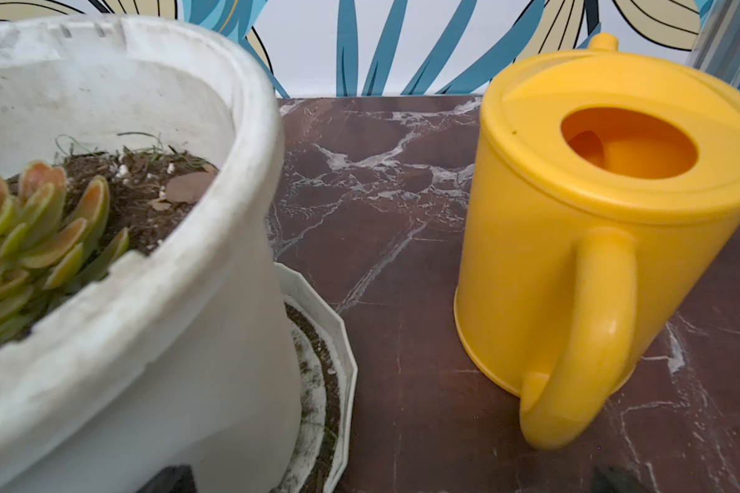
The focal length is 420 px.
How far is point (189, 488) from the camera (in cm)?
9.4
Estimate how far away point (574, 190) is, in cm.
12.1
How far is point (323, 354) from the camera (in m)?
0.216
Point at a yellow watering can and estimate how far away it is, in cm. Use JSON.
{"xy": [686, 168], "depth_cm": 13.4}
